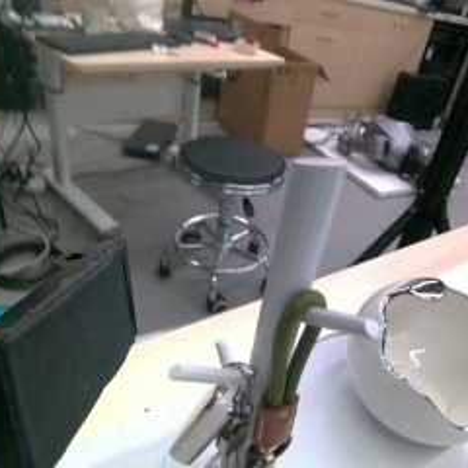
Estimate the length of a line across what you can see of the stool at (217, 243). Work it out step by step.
Physical size ~ 51.8 cm
Opposite edges: (207, 301), (236, 138)
Size in pixels = sqrt((236 - 207)**2 + (301 - 138)**2) = 166 px
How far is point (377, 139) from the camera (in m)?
2.42
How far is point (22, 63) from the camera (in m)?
2.18
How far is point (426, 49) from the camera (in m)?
3.47
